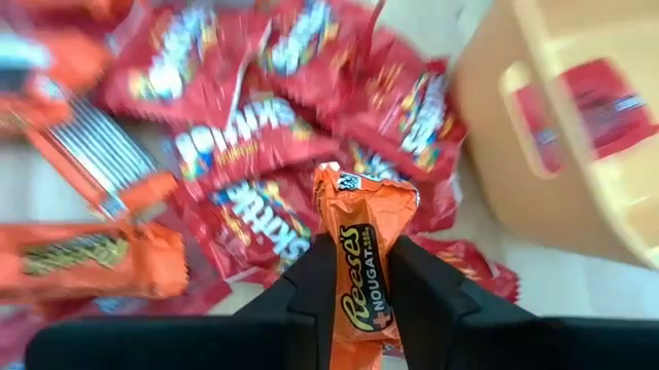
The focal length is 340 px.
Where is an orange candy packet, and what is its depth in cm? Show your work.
Location: (367, 206)
Endpoints: (366, 177), (366, 340)
Apparent size = 340 - 177 = 163 px
Actual size ≈ 4.9 cm
Distance from the camera = focal length * actual size / apparent size = 340 * 4.9 / 163 = 10.2 cm
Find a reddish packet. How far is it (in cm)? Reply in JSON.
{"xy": [175, 77], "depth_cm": 15.2}
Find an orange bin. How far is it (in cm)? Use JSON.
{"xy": [580, 206], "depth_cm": 12.0}
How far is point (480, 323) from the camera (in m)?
0.055
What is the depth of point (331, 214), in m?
0.102
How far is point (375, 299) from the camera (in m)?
0.095
